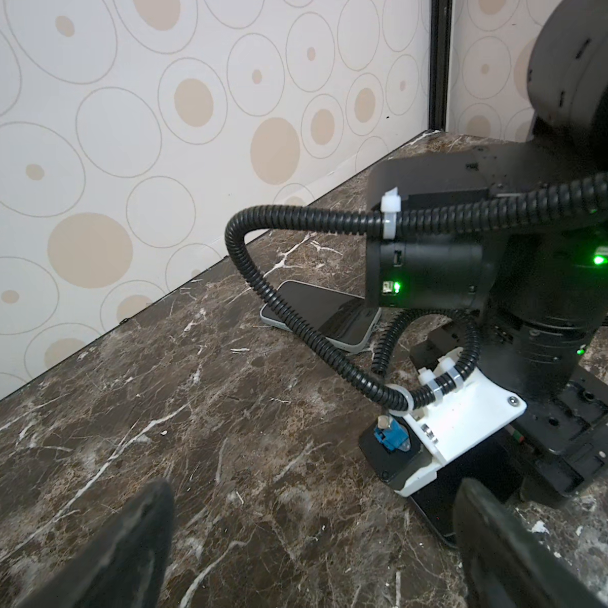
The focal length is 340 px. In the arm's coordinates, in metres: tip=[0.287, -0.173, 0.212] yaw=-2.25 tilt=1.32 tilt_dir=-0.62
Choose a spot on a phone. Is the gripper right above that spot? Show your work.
Phone: pixel (336, 313)
Where the gripper would land: below the picture
Gap right in the picture ~ -0.010 m
Gap up in the picture ~ 0.272 m
Picture right, in the arm's axes = (cos(yaw), sin(yaw)) = (cos(-2.25), sin(-2.25)) = (-0.628, -0.778)
Picture up, in the arm's axes = (-sin(yaw), cos(yaw)) = (0.778, -0.628)
Move = gap right * picture right + gap up * picture up = -0.010 * (-0.628, -0.778) + 0.272 * (0.778, -0.628) = (0.218, -0.163) m
Target = tip + move = (0.287, -0.173) + (0.218, -0.163) = (0.505, -0.336) m
Distance to move = sqrt(0.218**2 + (-0.163)**2) = 0.272 m
Lined up (within 0.02 m)? 0.272 >= 0.02, so no
